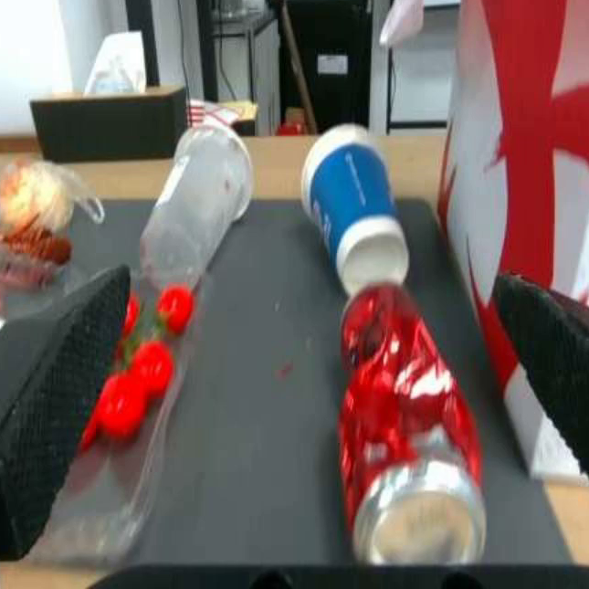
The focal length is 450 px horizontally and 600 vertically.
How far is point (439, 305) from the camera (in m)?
0.37
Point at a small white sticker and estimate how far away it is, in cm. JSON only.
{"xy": [181, 163], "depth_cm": 44.0}
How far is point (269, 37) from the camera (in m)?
2.32
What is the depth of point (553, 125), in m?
0.21
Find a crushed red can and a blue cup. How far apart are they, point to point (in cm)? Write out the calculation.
Crushed red can: pixel (406, 425), depth ≈ 21.8 cm
Blue cup: pixel (345, 184), depth ≈ 39.9 cm
Offset in the image plane ≈ 11.3 cm
Depth offset = 39.9 - 21.8 = 18.1 cm
Straight-line distance = √(offset in the image plane² + depth offset²) = √(11.3² + 18.1²) = 21.3 cm
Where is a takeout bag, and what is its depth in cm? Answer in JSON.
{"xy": [573, 188], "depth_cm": 20.2}
